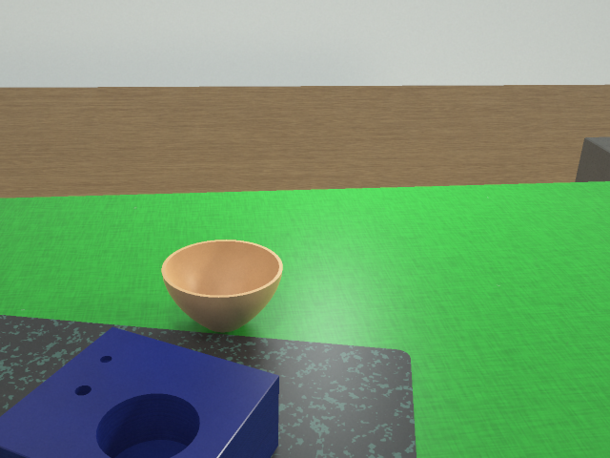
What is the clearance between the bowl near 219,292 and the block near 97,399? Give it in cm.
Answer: 6.0 cm.
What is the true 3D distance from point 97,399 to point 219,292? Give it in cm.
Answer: 19.0 cm.
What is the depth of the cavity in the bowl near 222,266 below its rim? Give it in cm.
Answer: 3.9 cm.
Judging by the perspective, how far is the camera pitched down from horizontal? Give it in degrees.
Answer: 25 degrees.
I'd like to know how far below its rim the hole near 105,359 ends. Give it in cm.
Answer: 0.3 cm.
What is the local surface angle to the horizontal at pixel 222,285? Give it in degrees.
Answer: 52 degrees.
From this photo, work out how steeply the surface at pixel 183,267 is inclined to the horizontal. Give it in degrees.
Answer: 69 degrees.
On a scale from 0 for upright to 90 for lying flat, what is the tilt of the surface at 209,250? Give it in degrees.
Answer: 12 degrees.
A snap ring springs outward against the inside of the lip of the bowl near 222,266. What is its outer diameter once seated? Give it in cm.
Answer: 8.4 cm.
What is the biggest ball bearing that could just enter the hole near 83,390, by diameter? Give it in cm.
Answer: 0.9 cm.
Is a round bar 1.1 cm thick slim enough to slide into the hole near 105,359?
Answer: No.
